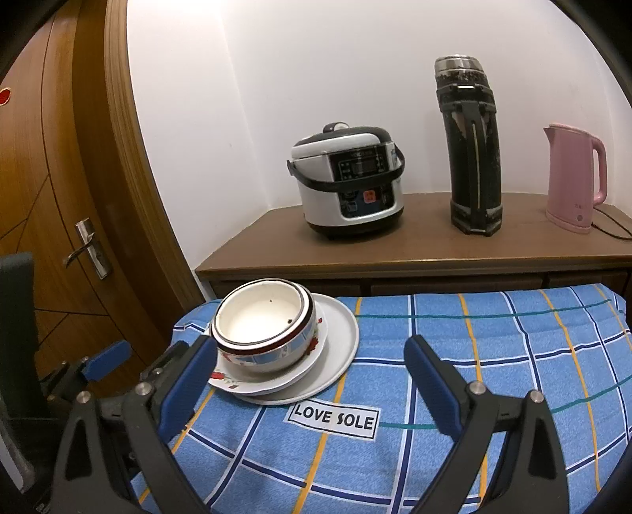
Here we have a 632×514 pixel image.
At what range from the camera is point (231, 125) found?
0.604 meters

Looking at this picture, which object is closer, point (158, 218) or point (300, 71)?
point (158, 218)

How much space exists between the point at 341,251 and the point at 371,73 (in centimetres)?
54.1

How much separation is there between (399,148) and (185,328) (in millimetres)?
699

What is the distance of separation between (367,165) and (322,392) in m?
0.348

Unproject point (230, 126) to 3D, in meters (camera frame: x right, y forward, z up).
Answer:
(-0.230, 0.601, 0.429)

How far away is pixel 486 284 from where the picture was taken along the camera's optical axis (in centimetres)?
31.7

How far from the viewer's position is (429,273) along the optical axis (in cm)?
34.3

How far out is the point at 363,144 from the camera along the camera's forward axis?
0.355 meters

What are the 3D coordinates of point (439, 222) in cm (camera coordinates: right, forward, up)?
(26.8, 43.9, 9.9)

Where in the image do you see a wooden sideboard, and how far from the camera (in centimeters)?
[395, 253], 37.5 centimeters

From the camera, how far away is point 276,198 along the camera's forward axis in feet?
2.614

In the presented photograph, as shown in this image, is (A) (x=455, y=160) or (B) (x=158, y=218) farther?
(B) (x=158, y=218)

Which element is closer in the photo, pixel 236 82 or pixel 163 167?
pixel 163 167

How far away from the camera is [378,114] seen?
1.839ft

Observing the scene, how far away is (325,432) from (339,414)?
24mm

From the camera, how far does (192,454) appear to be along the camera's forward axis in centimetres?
18.9

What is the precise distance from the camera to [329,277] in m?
0.406
